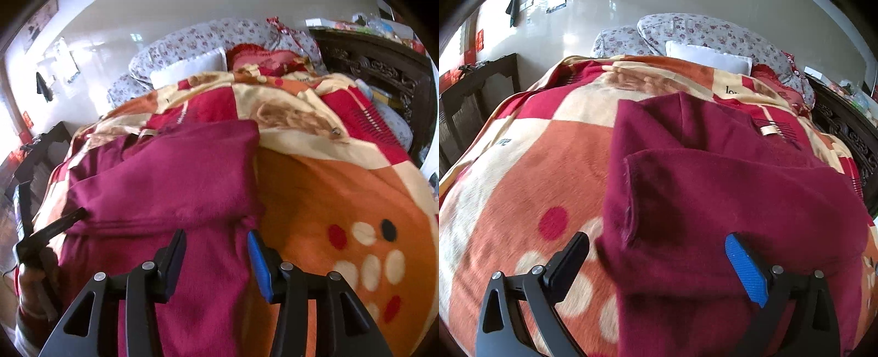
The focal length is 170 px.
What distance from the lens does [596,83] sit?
246 millimetres

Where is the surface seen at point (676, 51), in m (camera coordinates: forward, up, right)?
(0.572, 0.587, 0.085)

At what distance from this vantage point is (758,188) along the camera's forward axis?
128 mm

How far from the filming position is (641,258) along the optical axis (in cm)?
9.8

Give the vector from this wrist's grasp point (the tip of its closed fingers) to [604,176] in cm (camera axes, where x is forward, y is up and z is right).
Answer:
(2.8, 4.3, -5.1)

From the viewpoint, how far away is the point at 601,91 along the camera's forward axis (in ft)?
0.682

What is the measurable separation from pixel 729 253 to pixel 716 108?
0.163 meters

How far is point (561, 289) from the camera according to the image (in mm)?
65

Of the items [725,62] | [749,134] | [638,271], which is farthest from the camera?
[725,62]

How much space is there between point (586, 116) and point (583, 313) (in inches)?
8.15

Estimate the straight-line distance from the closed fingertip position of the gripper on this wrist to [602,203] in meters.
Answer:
0.054

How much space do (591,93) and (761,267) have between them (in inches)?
10.29

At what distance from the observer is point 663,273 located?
9.4cm

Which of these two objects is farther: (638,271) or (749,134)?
(749,134)

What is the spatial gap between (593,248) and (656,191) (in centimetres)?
6.8

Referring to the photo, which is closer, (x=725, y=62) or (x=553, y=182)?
(x=553, y=182)

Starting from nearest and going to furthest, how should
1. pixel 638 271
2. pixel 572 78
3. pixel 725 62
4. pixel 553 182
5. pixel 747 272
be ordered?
1. pixel 747 272
2. pixel 638 271
3. pixel 553 182
4. pixel 572 78
5. pixel 725 62

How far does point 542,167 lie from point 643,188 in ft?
0.402

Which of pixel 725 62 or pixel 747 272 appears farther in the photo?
pixel 725 62

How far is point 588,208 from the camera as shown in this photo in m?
0.140

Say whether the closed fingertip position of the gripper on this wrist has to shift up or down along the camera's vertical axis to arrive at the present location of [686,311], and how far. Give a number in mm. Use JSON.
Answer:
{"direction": "down", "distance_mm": 50}

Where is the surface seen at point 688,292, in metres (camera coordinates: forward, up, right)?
(0.090, -0.068, 0.020)

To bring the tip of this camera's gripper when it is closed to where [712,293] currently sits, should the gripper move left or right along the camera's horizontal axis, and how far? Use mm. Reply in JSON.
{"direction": "right", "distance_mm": 37}

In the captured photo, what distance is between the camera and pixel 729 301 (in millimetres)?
89

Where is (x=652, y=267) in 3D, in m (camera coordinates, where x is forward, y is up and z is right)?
(0.095, -0.051, -0.003)

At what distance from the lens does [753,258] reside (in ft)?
0.248

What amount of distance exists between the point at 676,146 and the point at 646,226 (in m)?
0.070
